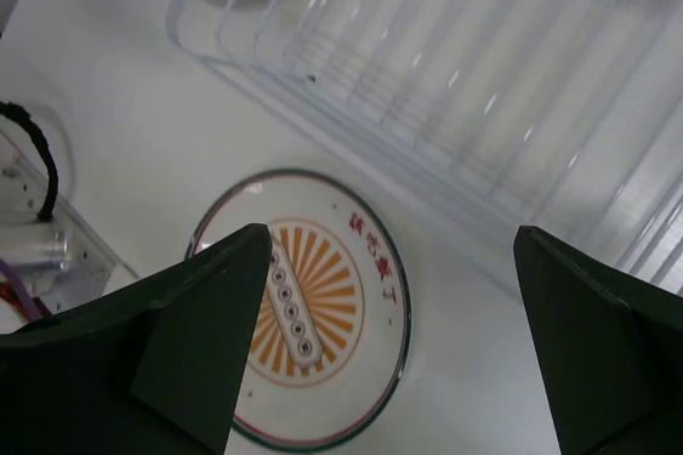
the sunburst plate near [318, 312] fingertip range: 0.22 meters.
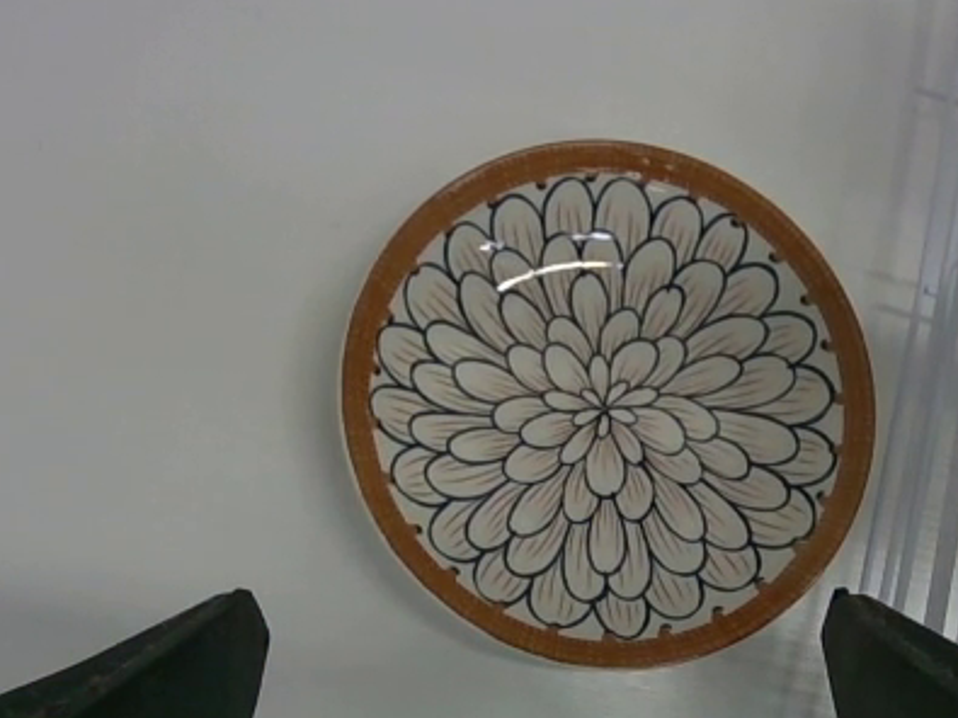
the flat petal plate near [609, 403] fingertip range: 0.24 meters.
